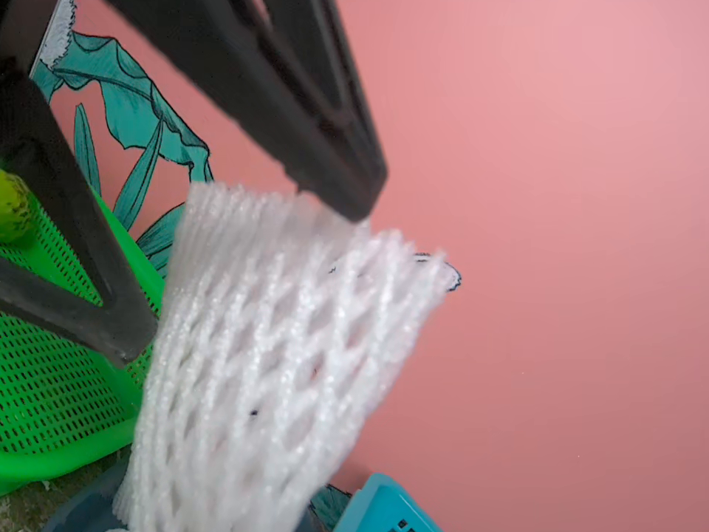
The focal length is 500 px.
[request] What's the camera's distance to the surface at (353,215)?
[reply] 0.078 metres.
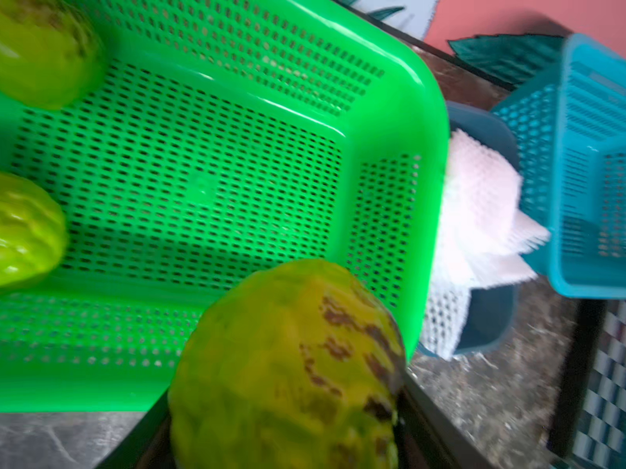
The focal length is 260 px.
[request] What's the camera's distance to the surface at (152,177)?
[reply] 0.218 metres.
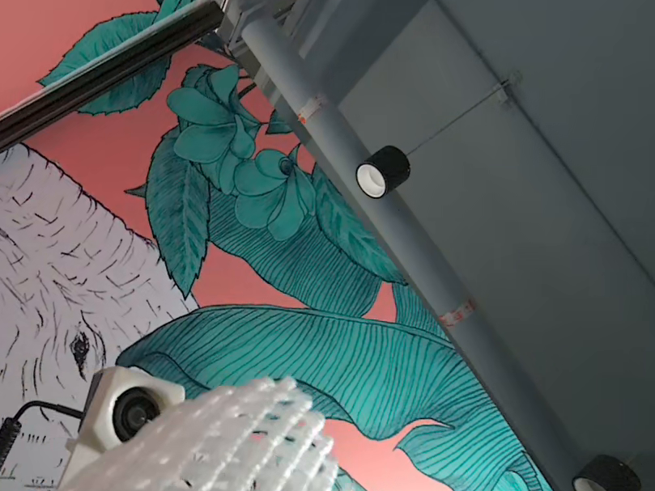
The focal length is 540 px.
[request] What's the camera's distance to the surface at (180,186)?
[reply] 0.819 metres.
